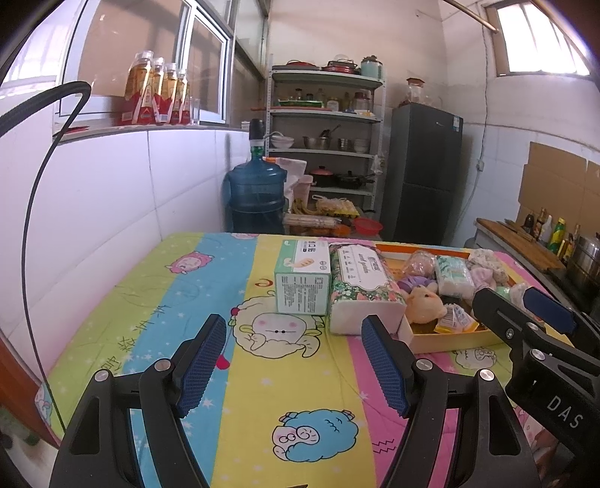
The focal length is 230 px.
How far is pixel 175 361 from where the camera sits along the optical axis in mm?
72

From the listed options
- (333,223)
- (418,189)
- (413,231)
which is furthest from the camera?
(413,231)

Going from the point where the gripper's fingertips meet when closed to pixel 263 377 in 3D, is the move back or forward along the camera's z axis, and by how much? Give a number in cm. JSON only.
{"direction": "forward", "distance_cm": 8.0}

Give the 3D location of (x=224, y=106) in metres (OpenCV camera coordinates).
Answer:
(-0.387, -0.813, 1.020)

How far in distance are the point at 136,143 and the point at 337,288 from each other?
0.48m

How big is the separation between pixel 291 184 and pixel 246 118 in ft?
3.07

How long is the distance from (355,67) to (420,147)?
0.94m

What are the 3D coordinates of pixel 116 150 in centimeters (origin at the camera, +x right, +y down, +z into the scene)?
(-33.5, -19.8, 30.0)

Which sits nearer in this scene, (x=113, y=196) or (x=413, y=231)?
(x=113, y=196)

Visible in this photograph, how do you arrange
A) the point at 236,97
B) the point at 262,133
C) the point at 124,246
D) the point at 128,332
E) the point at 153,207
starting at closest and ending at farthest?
the point at 128,332
the point at 124,246
the point at 153,207
the point at 262,133
the point at 236,97

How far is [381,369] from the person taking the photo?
8.0 cm

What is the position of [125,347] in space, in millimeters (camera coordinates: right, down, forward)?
(-212, 112, 214)

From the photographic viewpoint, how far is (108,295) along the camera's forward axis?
0.29m

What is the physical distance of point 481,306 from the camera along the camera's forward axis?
10.1cm

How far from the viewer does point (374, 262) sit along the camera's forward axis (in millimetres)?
297

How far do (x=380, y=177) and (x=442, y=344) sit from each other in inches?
88.17

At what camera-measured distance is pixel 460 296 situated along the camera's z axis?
258 millimetres

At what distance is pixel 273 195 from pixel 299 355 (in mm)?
887

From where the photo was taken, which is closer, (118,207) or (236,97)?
(118,207)

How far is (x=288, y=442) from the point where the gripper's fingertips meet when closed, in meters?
0.12

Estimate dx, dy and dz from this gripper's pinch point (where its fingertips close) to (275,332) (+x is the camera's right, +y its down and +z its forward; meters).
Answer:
(-0.024, 0.055, 0.133)

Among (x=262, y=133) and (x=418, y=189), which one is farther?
(x=418, y=189)

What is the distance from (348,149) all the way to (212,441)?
230.9 cm

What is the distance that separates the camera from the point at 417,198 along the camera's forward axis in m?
1.78

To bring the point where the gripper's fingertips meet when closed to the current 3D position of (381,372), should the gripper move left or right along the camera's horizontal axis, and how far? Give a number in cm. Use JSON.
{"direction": "right", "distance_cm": 3.4}

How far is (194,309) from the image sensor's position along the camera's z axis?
29.1cm

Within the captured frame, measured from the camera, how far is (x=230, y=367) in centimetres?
21.6
